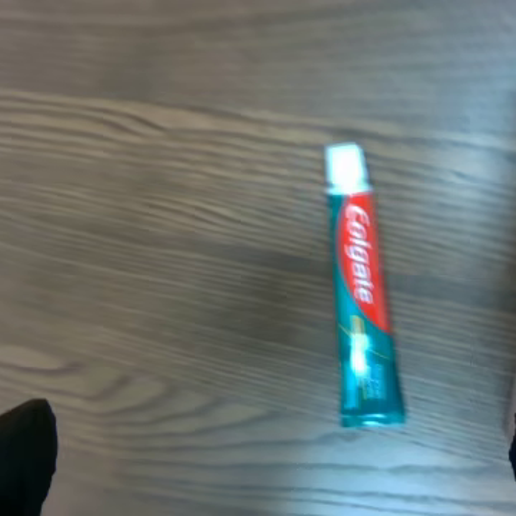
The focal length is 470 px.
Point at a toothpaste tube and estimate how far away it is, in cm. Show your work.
Location: (370, 386)
Edges: (356, 145), (373, 424)
Apparent size = sqrt((373 - 356)^2 + (424 - 145)^2) = 280 px
True size ≈ 14.1 cm
Depth = focal length * true size / apparent size = 470 * 14.1 / 280 = 23.7 cm
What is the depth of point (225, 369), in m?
0.27
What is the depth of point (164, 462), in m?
0.29
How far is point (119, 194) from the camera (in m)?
0.27
